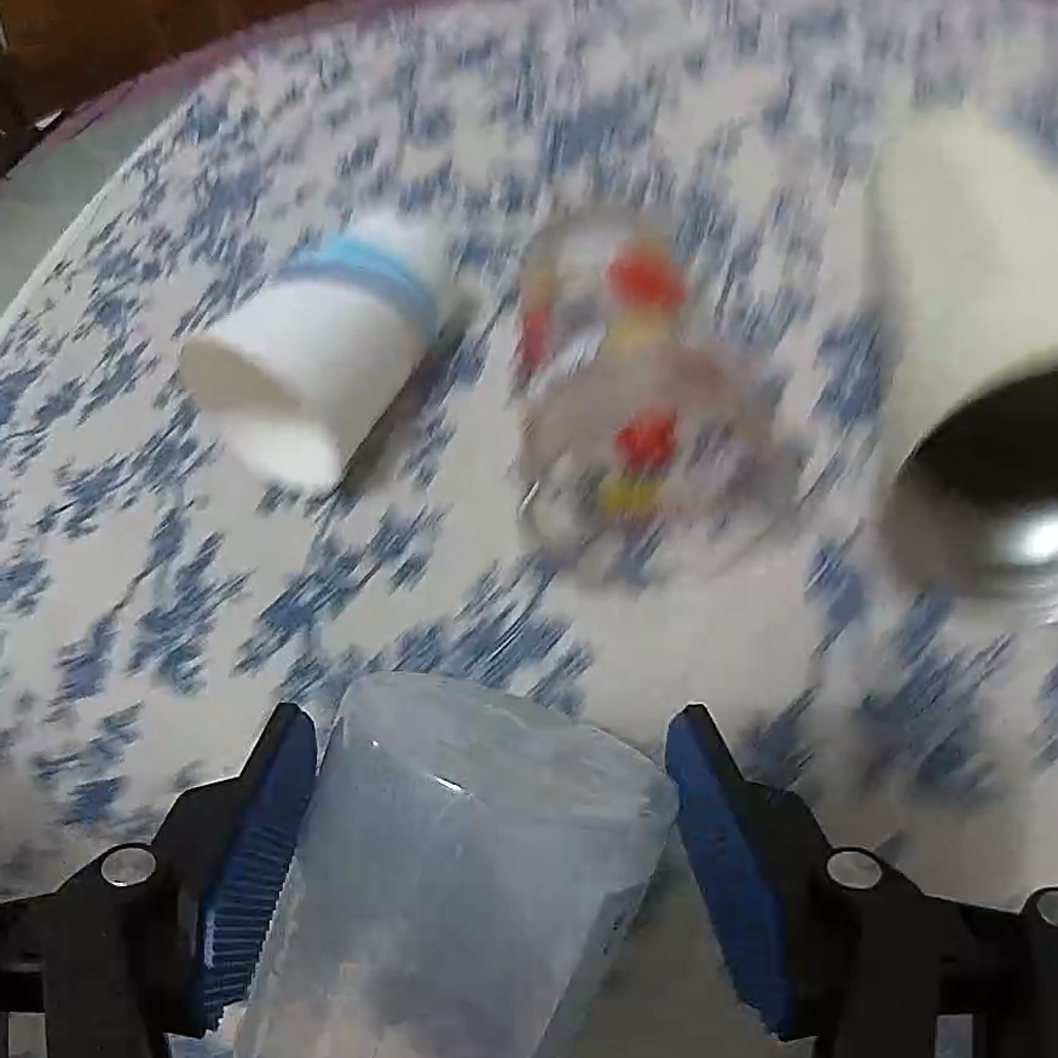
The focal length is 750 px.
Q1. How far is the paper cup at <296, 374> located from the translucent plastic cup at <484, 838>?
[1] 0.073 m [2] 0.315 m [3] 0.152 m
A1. [3] 0.152 m

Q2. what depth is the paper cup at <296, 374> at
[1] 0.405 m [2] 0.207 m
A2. [2] 0.207 m

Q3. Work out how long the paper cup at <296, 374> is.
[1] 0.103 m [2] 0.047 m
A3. [1] 0.103 m

